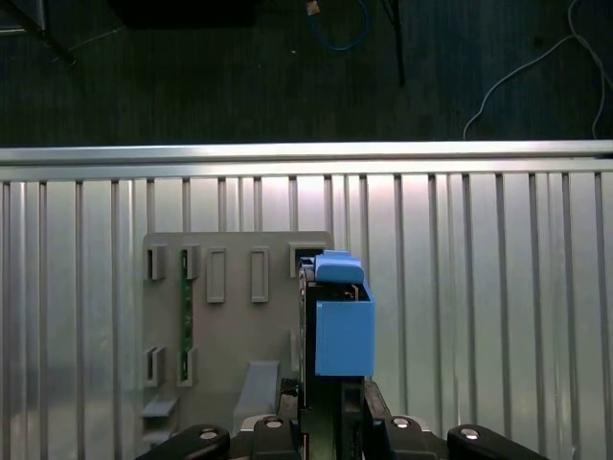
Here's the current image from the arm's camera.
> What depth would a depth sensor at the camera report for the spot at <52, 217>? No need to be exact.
about 16 inches
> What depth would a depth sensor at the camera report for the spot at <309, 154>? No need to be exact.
about 17 inches
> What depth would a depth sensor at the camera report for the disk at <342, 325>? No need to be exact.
about 5 inches
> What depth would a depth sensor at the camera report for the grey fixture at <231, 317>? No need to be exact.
about 16 inches
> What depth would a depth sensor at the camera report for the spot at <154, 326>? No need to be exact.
about 16 inches
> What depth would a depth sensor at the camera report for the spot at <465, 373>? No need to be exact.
about 17 inches
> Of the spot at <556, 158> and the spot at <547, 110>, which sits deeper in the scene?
the spot at <547, 110>
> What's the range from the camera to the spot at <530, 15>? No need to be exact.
about 51 inches
